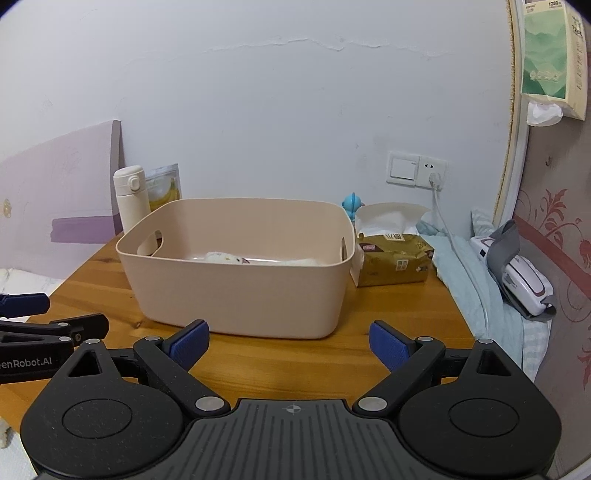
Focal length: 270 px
* **distance between the surface at (182, 61) and the surface at (115, 217) (mm):** 489
* **farther target (the surface at (210, 205), the surface at (182, 61)):** surface at (182, 61)
* **farther object (the surface at (460, 384) | the surface at (363, 192)):** surface at (363, 192)
* **the surface at (75, 124) distance to camera (mm):** 629
